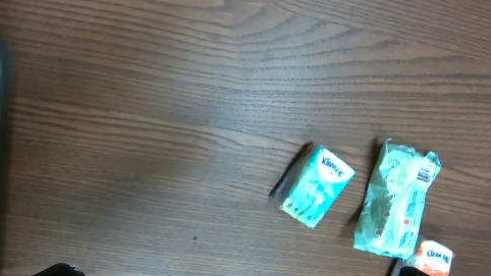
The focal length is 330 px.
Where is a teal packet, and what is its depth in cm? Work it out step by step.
Position in the image: (405, 171)
Edge pixels: (381, 254), (412, 149)
Span in pixels = √((412 - 381)² + (254 - 149)²) = 109 px
Physical span ≈ 11.5 cm
Depth = focal length · physical span / span in pixels = 330 · 11.5 / 109 = 34.8 cm
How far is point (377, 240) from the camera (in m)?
0.338
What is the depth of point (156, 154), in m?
0.323
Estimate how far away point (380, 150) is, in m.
0.345
